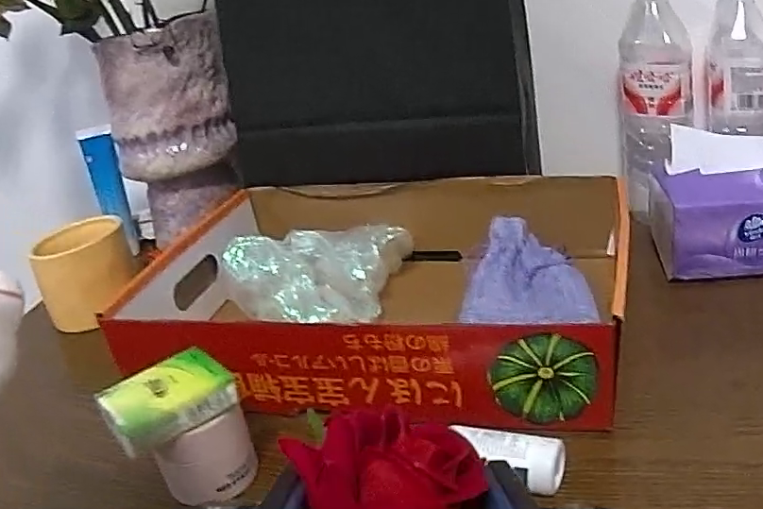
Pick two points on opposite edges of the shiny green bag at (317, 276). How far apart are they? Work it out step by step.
Real size ~ 12.6 cm
Opposite edges: (228, 281), (394, 272)
Size in pixels = sqrt((394 - 228)**2 + (281 - 272)**2) = 166 px
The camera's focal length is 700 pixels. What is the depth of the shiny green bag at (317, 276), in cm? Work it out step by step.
Distance = focal length * real size / size in pixels = 700 * 12.6 / 166 = 53.1 cm
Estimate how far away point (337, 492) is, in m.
0.121
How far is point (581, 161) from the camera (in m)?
0.657
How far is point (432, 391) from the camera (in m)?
0.391
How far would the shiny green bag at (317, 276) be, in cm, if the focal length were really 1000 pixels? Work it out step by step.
Distance = focal length * real size / size in pixels = 1000 * 12.6 / 166 = 75.9 cm
